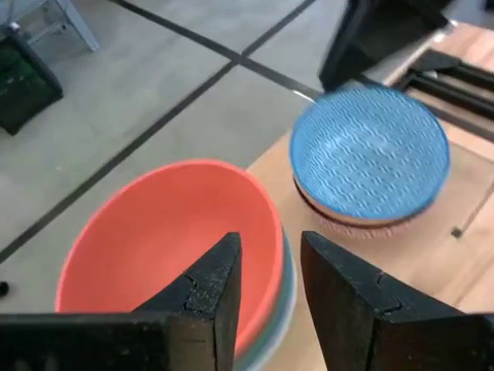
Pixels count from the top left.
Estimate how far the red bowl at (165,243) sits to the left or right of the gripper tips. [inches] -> 3in to the left
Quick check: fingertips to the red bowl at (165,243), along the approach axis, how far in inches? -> 6in
